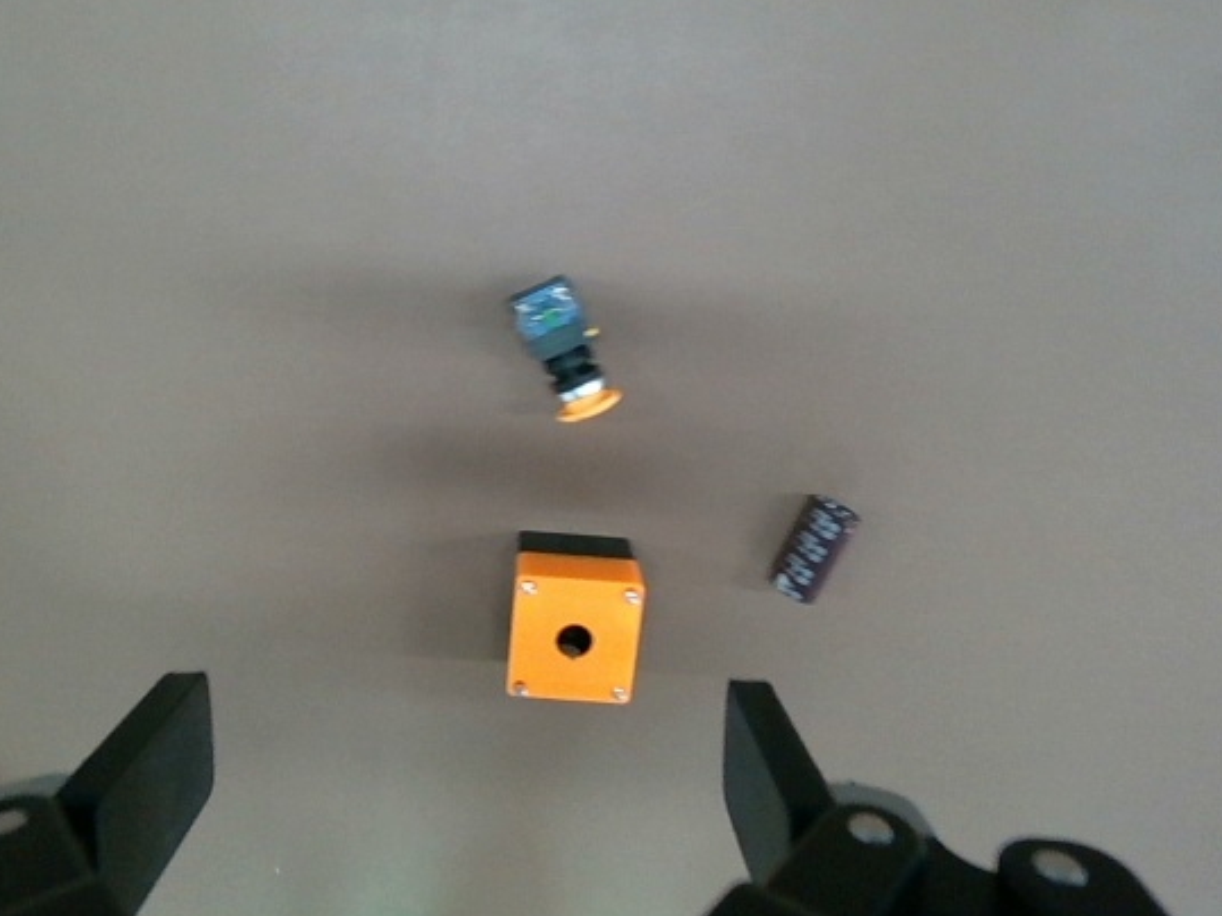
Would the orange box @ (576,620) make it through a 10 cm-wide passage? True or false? true
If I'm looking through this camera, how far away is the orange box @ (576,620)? 0.500 m
